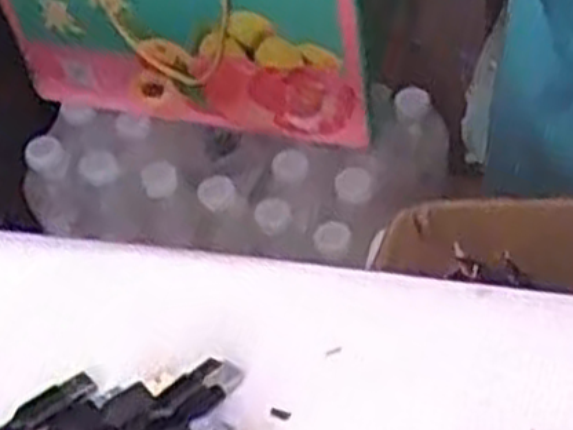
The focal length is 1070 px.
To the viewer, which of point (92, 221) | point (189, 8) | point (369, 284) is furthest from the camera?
point (92, 221)

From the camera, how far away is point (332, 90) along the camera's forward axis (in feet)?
2.88

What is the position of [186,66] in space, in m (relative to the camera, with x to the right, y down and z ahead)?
(-0.083, -0.125, 0.909)

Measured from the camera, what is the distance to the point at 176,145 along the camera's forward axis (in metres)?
0.98

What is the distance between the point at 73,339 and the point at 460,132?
59.4 centimetres

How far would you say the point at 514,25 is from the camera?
678 millimetres

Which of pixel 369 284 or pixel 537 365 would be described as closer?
pixel 537 365

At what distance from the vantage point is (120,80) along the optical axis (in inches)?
37.46

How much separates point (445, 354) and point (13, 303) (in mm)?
195

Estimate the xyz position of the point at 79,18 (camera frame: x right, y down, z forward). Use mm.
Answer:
(-171, -164, 908)

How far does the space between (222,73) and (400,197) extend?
189mm

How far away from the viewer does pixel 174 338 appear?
0.47m

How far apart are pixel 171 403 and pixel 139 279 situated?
0.237ft

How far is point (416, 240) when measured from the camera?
83.2 centimetres

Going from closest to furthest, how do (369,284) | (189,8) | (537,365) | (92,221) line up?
(537,365), (369,284), (189,8), (92,221)

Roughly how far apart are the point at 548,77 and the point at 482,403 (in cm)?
33.3

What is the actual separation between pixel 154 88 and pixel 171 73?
0.03 m

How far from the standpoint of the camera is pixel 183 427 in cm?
43.2

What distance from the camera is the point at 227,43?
87.4cm

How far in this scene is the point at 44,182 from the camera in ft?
3.25

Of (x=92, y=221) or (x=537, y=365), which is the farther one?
(x=92, y=221)

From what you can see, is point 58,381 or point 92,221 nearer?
point 58,381

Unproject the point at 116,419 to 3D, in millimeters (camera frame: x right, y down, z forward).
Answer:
(-68, 82, 451)
